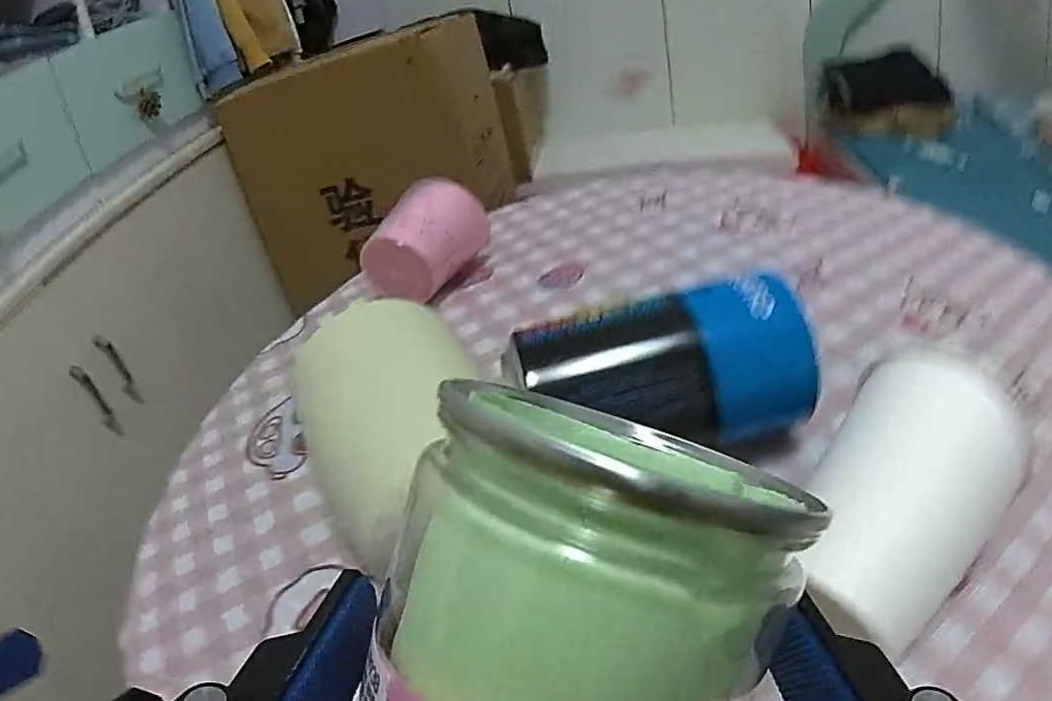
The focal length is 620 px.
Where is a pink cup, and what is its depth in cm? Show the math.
Pixel: (440, 228)
Edge pixels: (375, 288), (471, 193)
Apparent size = √((471 - 375)² + (288 - 193)²) = 135 px
Physical size ≈ 8.7 cm
Distance = focal length × physical size / apparent size = 620 × 8.7 / 135 = 40.0 cm
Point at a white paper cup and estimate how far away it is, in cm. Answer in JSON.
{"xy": [922, 470], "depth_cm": 15.2}
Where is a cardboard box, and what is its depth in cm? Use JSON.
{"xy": [328, 137], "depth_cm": 91.7}
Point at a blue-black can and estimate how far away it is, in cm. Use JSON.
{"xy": [716, 362], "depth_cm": 21.1}
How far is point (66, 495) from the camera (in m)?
0.614
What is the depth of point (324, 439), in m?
0.213
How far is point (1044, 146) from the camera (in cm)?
107.1
